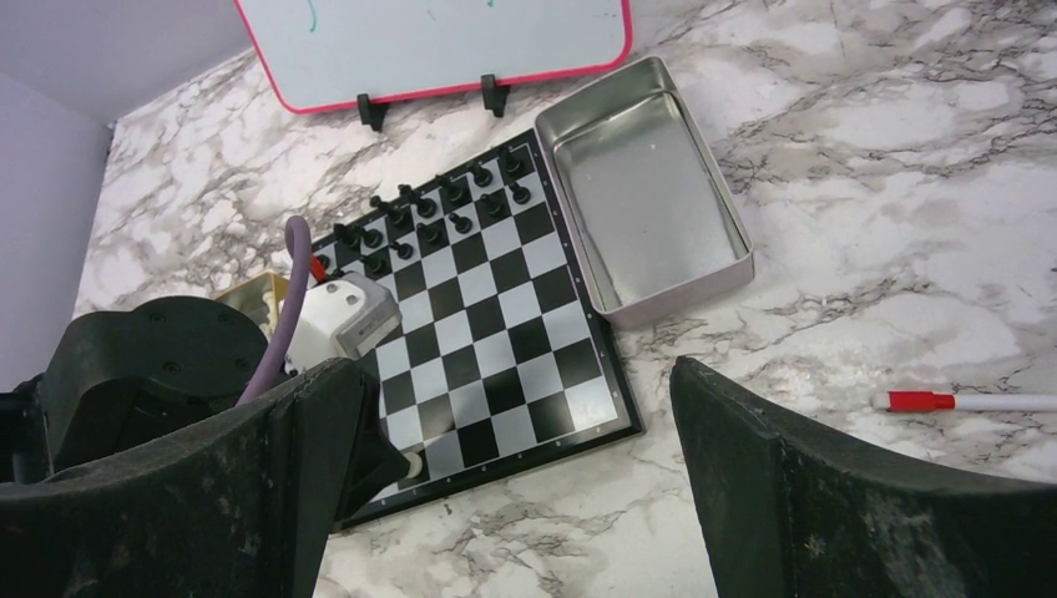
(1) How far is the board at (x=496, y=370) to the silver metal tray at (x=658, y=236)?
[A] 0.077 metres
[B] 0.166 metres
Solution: B
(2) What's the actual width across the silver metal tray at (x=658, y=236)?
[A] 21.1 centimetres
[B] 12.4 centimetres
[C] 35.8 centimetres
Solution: B
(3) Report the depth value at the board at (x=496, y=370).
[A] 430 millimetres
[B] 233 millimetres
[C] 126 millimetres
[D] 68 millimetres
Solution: A
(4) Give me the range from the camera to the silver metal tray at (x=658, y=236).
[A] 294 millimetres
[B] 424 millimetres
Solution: B
